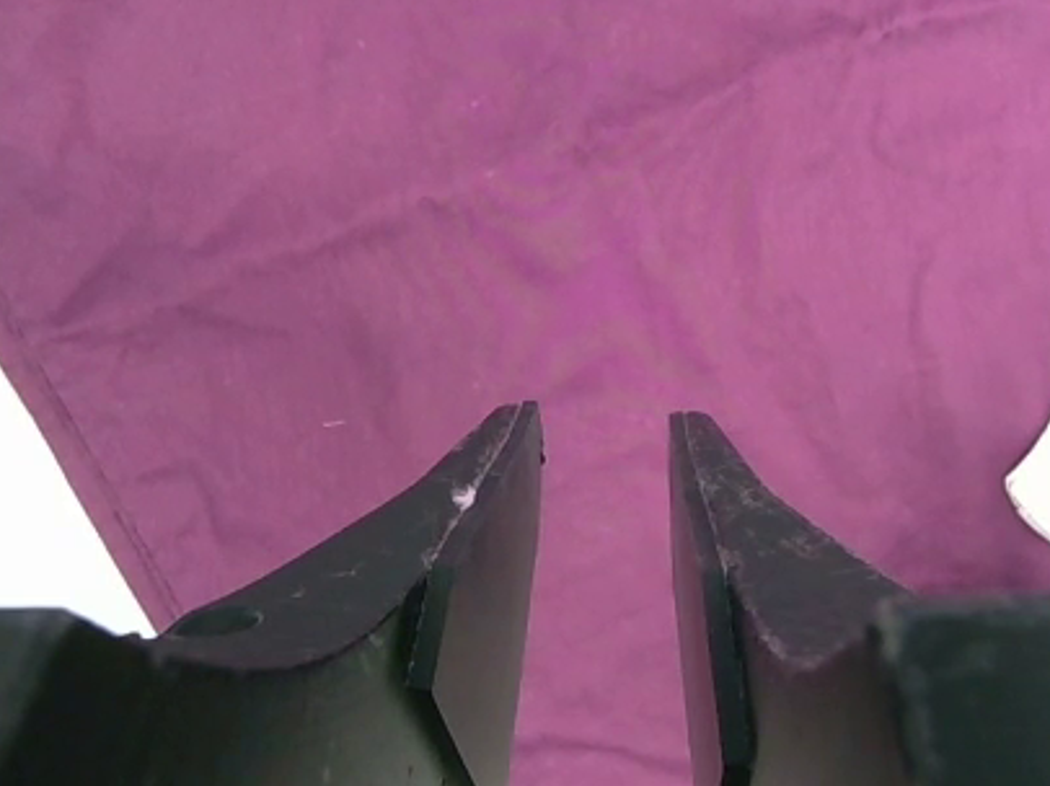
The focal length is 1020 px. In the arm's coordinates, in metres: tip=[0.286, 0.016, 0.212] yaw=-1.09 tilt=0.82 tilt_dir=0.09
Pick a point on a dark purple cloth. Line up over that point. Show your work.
Dark purple cloth: pixel (350, 65)
Spot straight below the gripper: (388, 282)
Gap right in the picture ≈ -0.010 m
Gap up in the picture ≈ 0.069 m
Picture right, in the arm's axes = (cos(yaw), sin(yaw)) = (cos(-1.09), sin(-1.09)) = (0.462, -0.887)
Picture up, in the arm's axes = (-sin(yaw), cos(yaw)) = (0.887, 0.462)
Move = gap right * picture right + gap up * picture up = -0.010 * (0.462, -0.887) + 0.069 * (0.887, 0.462) = (0.057, 0.041) m
Target = tip + move = (0.286, 0.016) + (0.057, 0.041) = (0.343, 0.057) m
Distance to move = sqrt(0.057^2 + 0.041^2) = 0.070 m
Lined up already (within 0.02 m)? 0.070 >= 0.02, so no
